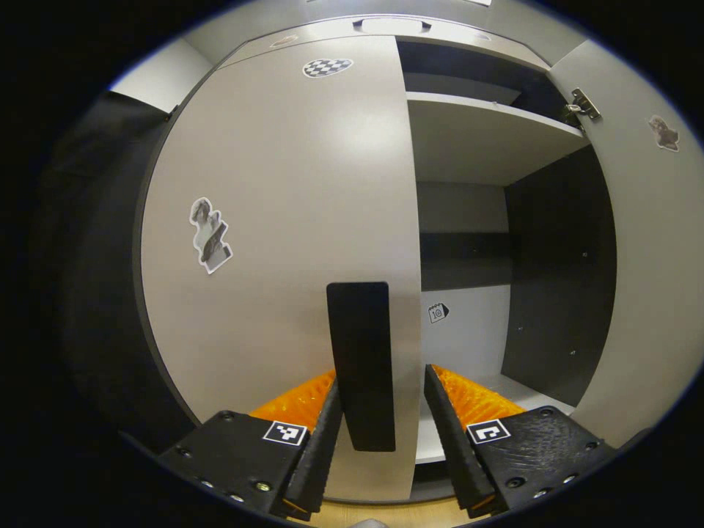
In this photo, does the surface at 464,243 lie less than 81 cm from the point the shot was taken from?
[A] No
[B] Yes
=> B
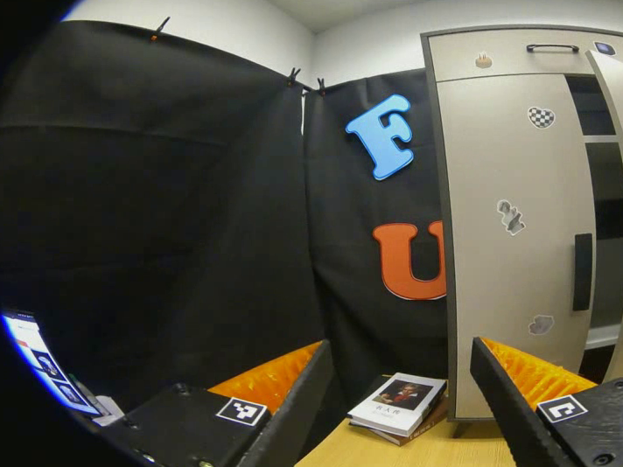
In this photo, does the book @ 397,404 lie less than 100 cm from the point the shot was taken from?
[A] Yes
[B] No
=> A
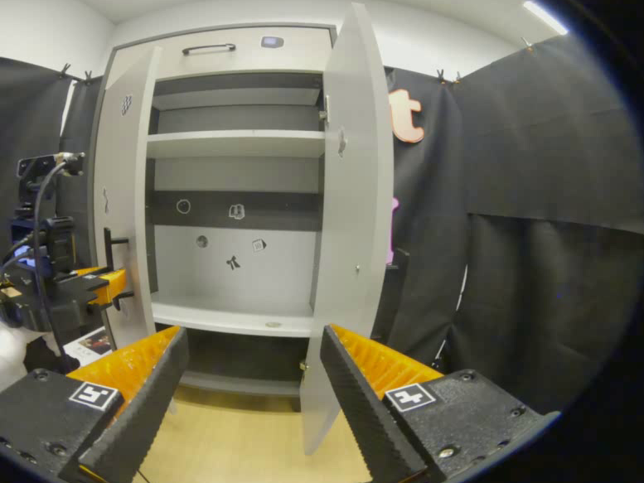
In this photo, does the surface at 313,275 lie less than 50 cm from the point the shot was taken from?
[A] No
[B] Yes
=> A
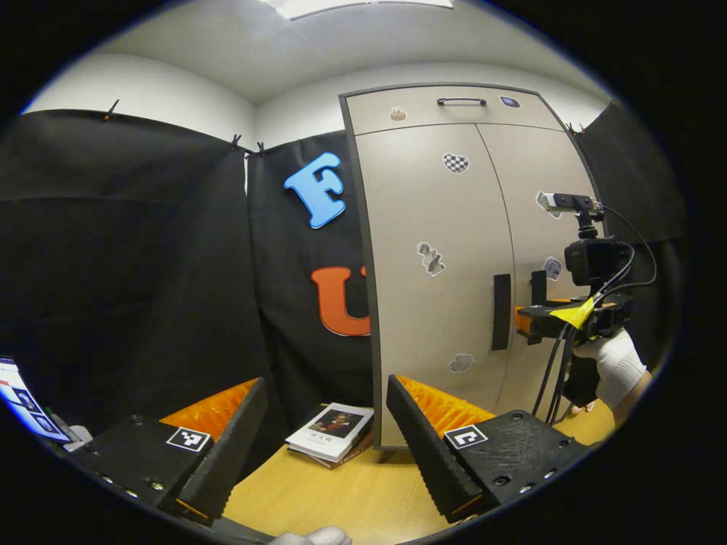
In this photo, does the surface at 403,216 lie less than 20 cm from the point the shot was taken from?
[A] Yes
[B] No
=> B
